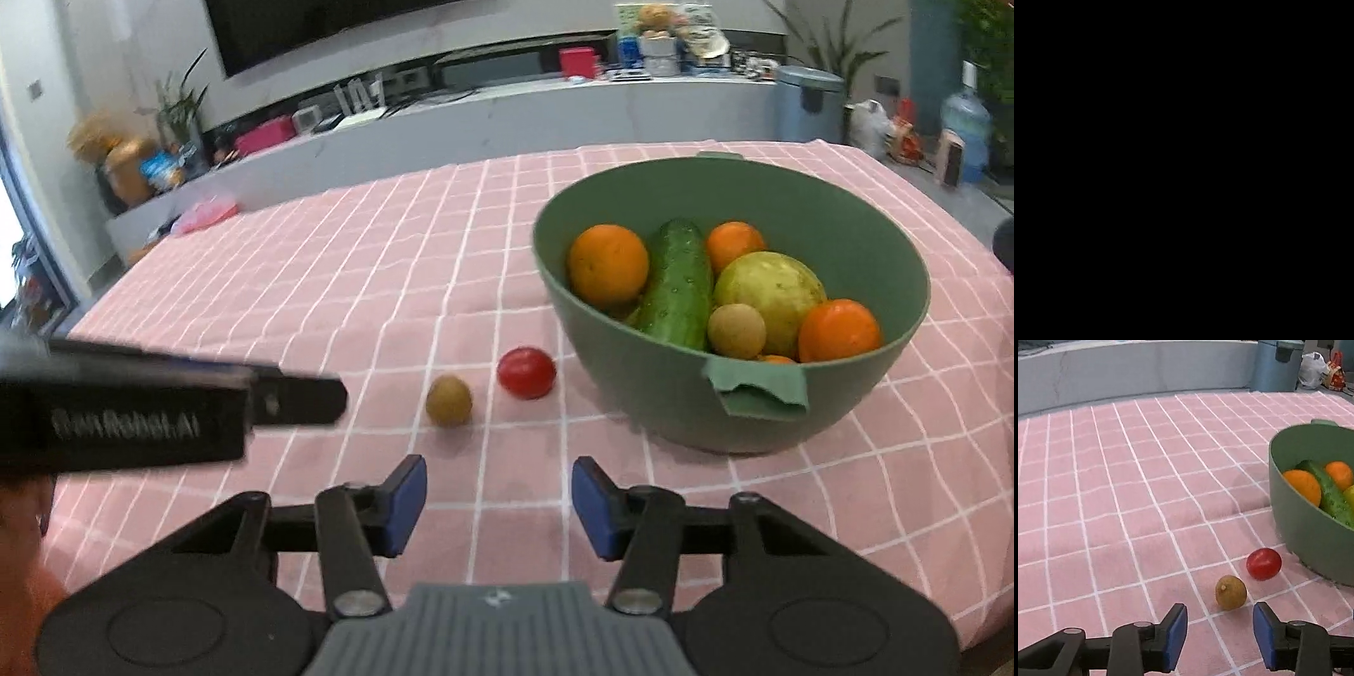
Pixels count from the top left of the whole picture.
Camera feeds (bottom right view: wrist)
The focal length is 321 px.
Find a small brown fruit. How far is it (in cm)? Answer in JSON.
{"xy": [1230, 592], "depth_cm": 23.1}
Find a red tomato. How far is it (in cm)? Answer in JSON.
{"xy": [1263, 563], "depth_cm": 25.6}
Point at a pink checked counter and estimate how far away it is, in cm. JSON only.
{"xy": [1046, 505], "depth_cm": 30.6}
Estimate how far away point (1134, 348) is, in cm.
139.0
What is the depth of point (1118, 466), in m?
0.369
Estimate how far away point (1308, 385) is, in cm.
197.8
